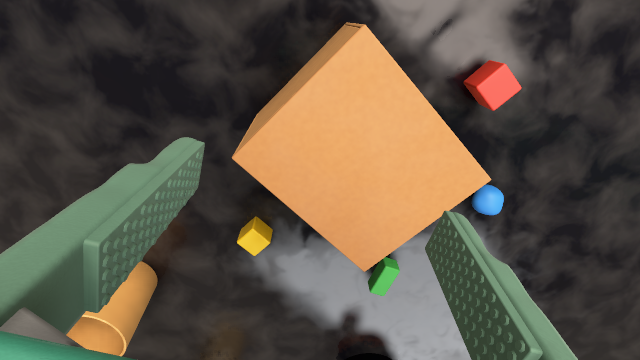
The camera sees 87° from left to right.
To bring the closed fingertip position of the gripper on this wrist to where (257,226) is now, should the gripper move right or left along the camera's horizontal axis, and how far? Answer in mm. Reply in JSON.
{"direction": "left", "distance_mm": 69}

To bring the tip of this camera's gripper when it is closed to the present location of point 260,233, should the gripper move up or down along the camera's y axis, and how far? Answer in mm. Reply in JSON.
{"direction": "down", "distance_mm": 49}

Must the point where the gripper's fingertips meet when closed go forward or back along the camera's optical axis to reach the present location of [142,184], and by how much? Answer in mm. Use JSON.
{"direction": "back", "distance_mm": 49}

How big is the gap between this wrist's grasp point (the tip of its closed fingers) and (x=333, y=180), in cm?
9.2

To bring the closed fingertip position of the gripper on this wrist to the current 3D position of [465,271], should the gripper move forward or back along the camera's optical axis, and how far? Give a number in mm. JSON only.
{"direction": "back", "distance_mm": 27}

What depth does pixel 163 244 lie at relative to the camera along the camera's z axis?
39.6cm

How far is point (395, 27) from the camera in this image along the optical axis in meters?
0.300

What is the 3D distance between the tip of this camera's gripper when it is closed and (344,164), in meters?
0.090

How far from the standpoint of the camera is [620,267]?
42.5 centimetres

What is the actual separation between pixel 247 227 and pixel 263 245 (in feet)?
0.089

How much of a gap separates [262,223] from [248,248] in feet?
0.103

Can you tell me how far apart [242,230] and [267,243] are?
1.38 inches

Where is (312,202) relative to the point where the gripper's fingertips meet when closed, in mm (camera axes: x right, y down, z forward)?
(-6, 8, 99)

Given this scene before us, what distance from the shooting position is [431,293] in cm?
43.8

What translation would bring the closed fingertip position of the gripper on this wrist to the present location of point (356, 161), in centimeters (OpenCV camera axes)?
(2.4, -2.1, 8.6)

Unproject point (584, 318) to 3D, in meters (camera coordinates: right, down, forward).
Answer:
(0.364, 0.191, 0.463)

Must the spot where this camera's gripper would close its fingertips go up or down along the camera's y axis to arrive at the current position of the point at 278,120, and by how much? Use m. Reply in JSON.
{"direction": "up", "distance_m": 0.047}

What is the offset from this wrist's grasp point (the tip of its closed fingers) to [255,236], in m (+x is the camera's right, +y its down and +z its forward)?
(-0.070, 0.052, 0.215)

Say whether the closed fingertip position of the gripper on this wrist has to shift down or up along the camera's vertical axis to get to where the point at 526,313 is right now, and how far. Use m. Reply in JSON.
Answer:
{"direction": "down", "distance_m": 0.029}

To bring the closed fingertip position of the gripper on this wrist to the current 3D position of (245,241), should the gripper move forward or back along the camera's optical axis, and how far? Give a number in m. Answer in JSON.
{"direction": "forward", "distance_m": 0.218}
